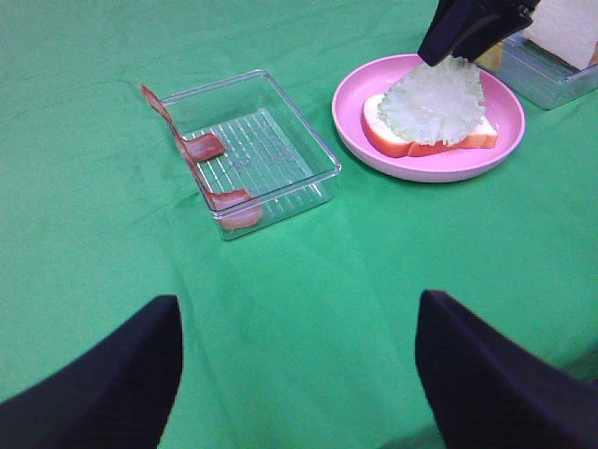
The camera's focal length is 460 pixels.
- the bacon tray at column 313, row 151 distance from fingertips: 37.2 cm
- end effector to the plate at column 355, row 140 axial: 41.1 cm
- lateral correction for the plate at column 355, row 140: 7.2 cm to the right
